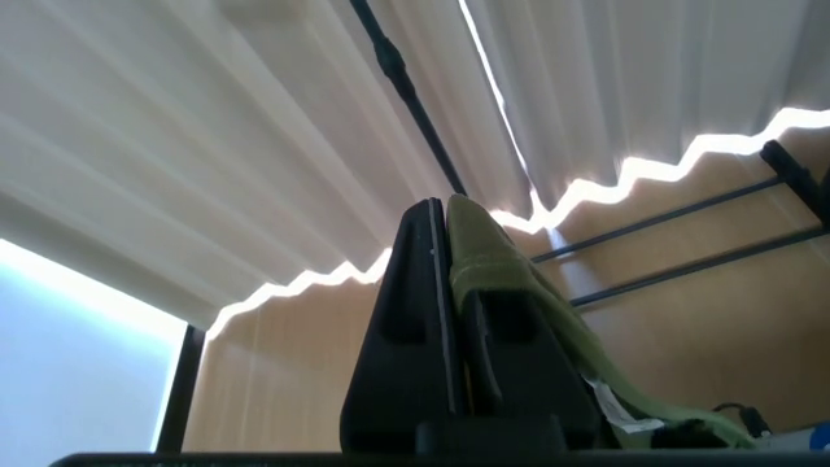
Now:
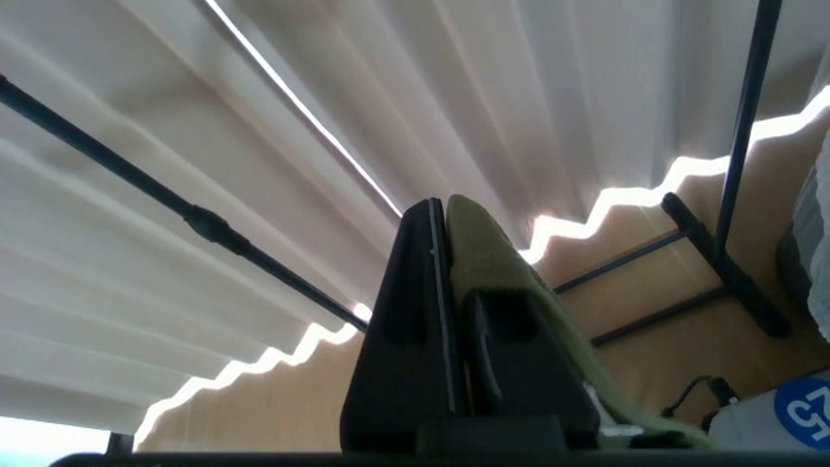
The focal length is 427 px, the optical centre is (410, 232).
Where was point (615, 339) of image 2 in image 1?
[699, 271]
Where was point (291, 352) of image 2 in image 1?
[364, 269]
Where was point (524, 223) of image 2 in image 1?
[617, 160]
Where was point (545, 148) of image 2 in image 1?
[659, 72]
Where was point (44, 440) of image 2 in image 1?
[136, 316]
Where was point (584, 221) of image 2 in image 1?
[676, 163]
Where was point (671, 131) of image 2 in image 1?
[788, 71]
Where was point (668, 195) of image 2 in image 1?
[770, 142]
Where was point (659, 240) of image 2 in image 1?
[752, 185]
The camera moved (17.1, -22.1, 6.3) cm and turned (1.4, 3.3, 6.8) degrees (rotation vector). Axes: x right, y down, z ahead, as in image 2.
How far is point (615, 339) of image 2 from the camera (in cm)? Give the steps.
Same point in image 1: (699, 271)
Lens distortion: small
Without the rotation = (699, 271) rotated by (-1.4, -3.3, -6.8) degrees = (668, 248)
Shift in y = 248 - 339 = -91 px
Pixels from centre = 248 - 232 = 16 px
Depth = (focal length * move down - pixels from centre * move ahead) / shift = (427 * (-22.1) - 16 * 6.3) / (-91) = (-9436.7 - 100.8) / (-91) = -9537.5 / (-91) = 104.8 cm
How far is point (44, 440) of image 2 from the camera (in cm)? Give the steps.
Same point in image 1: (136, 316)
Lens distortion: small
Without the rotation = (136, 316) rotated by (-1.4, -3.3, -6.8) degrees = (111, 365)
Shift in y = 365 - 440 = -75 px
Pixels from centre = 365 - 232 = 133 px
Depth = (focal length * move down - pixels from centre * move ahead) / shift = (427 * (-22.1) - 133 * 6.3) / (-75) = (-9436.7 - 837.9) / (-75) = -10274.6 / (-75) = 137.0 cm
